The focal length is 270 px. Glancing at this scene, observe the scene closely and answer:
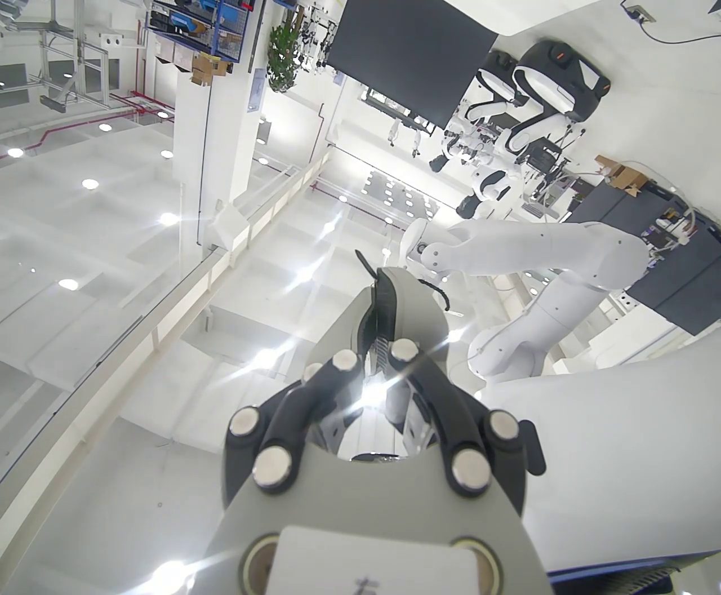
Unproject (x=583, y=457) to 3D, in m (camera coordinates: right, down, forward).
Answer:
(0.258, 0.207, 0.309)

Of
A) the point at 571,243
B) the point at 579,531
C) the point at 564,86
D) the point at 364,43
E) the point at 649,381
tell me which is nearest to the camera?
the point at 579,531

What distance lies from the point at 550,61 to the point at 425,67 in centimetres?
88.9

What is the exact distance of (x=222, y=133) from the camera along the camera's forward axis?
13.703ft

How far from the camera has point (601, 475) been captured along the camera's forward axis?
28.7 centimetres

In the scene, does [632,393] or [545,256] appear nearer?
[632,393]

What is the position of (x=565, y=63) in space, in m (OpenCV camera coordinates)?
(1.192, -1.366, 1.538)

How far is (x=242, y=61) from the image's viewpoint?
3635mm

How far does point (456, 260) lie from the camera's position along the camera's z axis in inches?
17.48

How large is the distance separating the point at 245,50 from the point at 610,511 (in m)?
5.289

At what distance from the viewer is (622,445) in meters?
0.294

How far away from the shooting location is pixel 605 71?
60.35 inches

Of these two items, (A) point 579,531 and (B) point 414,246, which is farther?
(B) point 414,246

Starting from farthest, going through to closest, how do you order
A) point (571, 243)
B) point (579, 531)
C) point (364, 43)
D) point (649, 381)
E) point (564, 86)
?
point (564, 86)
point (364, 43)
point (571, 243)
point (649, 381)
point (579, 531)

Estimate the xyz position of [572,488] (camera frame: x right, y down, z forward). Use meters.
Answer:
(0.235, 0.235, 0.295)

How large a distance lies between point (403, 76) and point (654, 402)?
163.8 centimetres

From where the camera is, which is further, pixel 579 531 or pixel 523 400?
pixel 523 400

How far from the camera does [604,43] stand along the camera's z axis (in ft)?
4.303

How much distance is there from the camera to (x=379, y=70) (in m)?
1.351

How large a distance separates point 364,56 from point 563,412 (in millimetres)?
1686

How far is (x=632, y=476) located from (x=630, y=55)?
6.711ft

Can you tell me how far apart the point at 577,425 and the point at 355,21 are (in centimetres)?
177.7

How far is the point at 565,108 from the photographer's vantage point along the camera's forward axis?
166.6 centimetres
